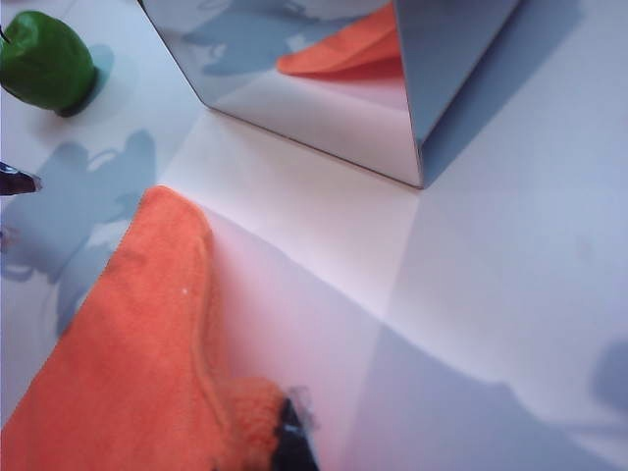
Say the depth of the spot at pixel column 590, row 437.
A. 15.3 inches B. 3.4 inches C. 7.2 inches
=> C
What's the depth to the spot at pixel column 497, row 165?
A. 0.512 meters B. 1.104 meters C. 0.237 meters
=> C
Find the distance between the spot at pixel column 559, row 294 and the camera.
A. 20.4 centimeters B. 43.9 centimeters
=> A
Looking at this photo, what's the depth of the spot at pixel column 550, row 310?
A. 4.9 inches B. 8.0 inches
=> B
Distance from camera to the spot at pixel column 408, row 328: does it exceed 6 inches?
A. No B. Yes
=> B
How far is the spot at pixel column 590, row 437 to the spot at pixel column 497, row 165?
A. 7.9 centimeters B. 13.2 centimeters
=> B
